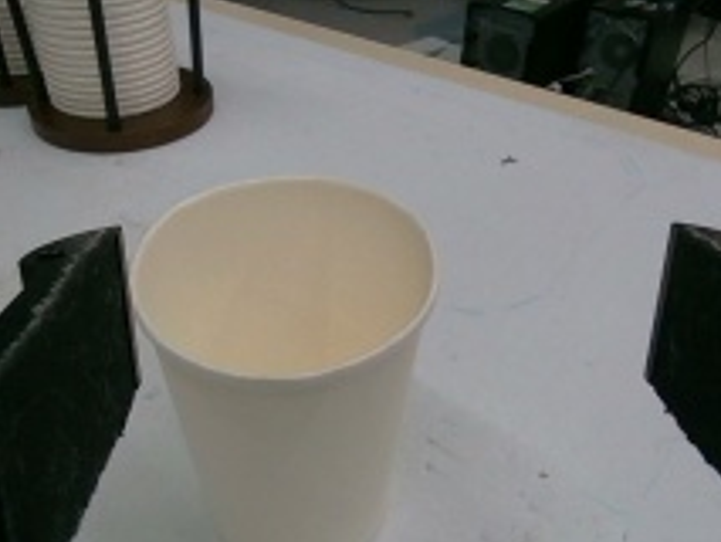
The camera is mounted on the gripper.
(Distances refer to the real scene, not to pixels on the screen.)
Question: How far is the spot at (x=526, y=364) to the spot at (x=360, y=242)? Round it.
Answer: about 4 in

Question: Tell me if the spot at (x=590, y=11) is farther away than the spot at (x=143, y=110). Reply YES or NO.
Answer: YES

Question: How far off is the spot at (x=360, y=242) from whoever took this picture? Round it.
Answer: about 8 in

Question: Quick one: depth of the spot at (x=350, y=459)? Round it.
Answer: about 7 in

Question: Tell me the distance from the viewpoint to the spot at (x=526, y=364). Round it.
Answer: about 11 in

